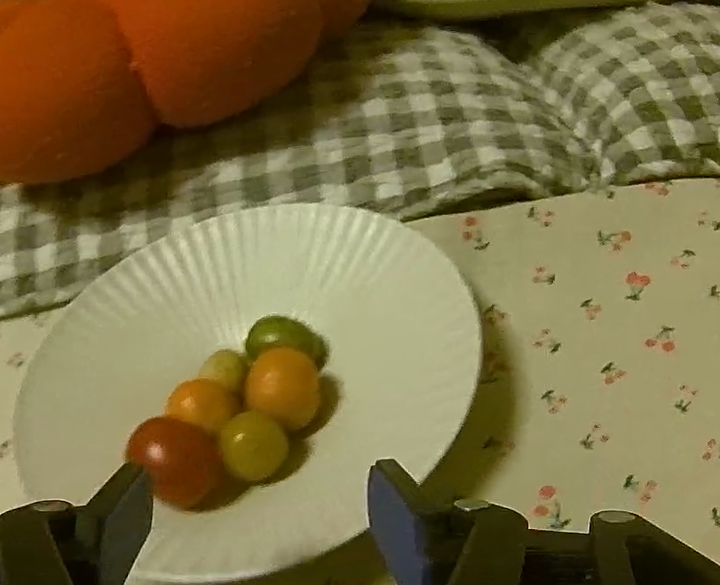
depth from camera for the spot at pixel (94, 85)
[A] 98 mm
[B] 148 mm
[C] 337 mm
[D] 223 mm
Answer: [C]
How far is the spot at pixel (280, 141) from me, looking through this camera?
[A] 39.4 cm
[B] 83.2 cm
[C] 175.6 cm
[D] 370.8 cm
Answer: [A]
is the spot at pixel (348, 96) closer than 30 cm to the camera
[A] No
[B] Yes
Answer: [A]
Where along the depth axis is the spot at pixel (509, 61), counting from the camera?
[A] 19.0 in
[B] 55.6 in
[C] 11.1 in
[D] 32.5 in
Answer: [A]
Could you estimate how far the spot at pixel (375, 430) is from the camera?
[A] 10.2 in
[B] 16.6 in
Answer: [A]
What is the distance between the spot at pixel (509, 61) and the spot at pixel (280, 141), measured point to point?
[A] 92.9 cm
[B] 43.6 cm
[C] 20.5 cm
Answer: [C]
